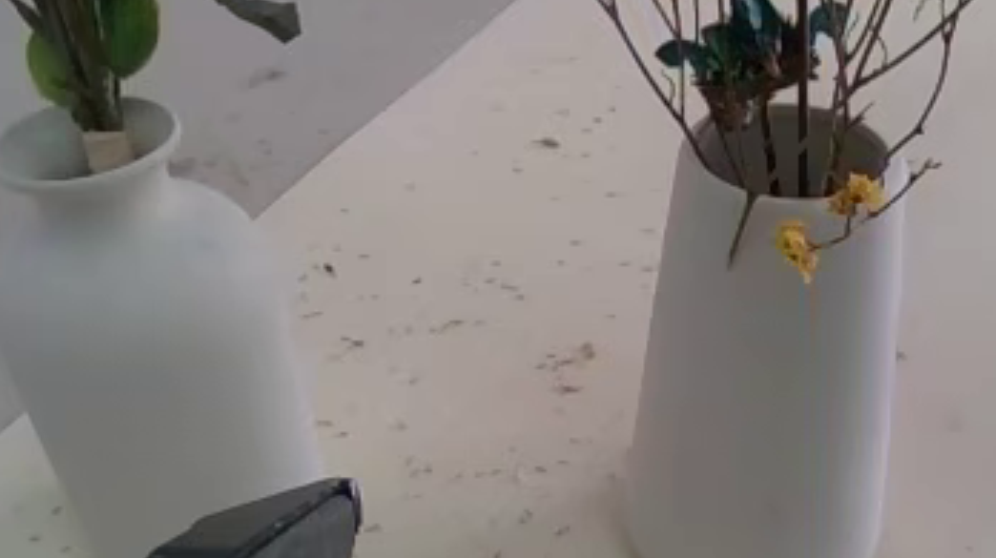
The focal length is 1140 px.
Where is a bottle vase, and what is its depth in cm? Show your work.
Location: (147, 361)
Edges: (11, 380), (271, 255)
Apparent span = √((271 - 11)² + (380 - 255)²) = 288 px
Real span ≈ 7.4 cm
Distance from the camera = focal length × real span / apparent span = 1140 × 7.4 / 288 = 29.3 cm
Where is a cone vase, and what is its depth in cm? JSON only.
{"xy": [765, 402], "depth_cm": 29.1}
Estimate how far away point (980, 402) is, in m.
0.419
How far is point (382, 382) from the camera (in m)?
0.424
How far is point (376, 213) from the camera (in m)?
0.508
